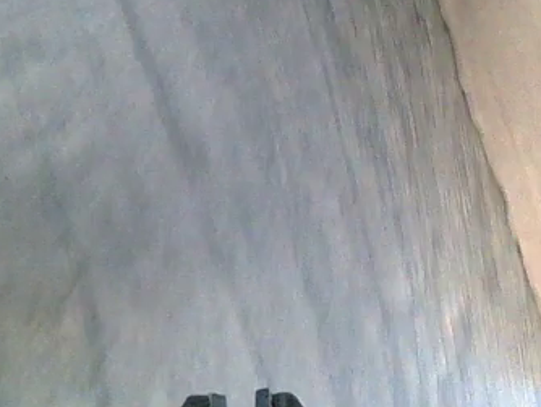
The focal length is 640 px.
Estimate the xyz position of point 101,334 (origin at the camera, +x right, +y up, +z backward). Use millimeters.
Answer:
(-30, -23, -111)

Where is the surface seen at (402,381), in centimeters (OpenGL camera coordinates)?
(3.3, -4.5, -16.1)

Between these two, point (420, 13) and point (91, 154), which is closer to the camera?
point (91, 154)

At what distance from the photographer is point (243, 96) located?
4.82 inches

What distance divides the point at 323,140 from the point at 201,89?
0.031 metres

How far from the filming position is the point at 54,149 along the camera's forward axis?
10.2 centimetres

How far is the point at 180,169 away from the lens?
0.116 metres

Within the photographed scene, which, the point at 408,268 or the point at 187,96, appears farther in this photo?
the point at 408,268

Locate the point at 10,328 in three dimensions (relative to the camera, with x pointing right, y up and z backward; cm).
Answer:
(-4.2, -2.0, -10.1)

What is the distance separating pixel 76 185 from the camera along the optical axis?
105 millimetres

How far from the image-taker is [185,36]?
0.113 meters

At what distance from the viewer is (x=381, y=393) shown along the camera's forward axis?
15.7 centimetres

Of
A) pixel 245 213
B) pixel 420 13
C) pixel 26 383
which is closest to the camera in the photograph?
pixel 26 383

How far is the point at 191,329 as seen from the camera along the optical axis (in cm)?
12.2

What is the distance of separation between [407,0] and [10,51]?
89 millimetres

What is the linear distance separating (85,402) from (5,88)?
56 mm

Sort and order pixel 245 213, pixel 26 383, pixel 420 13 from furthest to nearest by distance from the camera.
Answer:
pixel 420 13 → pixel 245 213 → pixel 26 383

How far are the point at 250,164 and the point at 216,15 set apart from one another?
0.029 m

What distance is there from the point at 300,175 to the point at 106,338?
5.1 cm

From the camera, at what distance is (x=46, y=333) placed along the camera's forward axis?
0.344ft

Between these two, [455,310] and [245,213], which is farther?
[455,310]

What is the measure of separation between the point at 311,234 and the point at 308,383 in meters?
0.034

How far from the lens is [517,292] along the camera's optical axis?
0.613 ft
